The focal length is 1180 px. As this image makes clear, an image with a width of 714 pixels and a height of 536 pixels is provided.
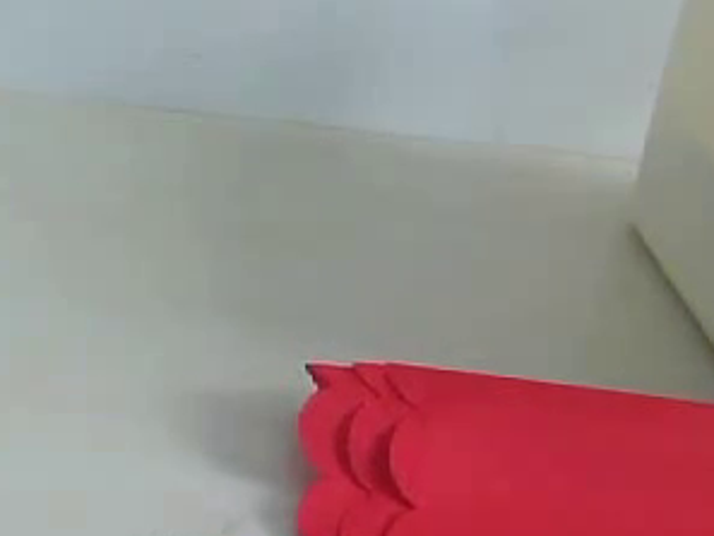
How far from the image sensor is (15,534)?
1.200 ft

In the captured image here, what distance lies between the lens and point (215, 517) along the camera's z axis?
389mm

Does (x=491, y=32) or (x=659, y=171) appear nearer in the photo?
(x=659, y=171)

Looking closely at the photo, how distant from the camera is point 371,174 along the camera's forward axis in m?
0.641

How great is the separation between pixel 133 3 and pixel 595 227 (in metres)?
0.271

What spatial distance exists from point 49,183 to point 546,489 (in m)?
0.295

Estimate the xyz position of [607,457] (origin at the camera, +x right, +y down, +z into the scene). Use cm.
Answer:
(8.6, 6.6, 42.5)

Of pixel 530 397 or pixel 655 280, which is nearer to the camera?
pixel 530 397

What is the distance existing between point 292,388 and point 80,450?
91 mm

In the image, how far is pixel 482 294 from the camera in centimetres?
54.8

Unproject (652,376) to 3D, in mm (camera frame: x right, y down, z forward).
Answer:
(121, 45, 511)

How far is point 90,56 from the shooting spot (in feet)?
2.150

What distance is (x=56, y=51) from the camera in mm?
653

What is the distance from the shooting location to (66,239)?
53.1 cm

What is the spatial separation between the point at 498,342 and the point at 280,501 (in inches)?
5.85

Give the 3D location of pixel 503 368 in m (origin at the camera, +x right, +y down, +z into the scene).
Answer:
(0.059, 0.042, 0.496)

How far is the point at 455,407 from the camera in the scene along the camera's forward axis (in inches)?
17.02

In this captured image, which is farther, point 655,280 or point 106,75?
point 106,75

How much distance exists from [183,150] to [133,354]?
0.196 m

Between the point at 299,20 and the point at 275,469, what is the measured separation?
1.031 ft

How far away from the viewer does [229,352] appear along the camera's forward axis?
1.554ft

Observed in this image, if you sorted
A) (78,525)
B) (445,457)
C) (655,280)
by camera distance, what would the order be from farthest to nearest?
(655,280)
(445,457)
(78,525)

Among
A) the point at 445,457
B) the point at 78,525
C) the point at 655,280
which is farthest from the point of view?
the point at 655,280
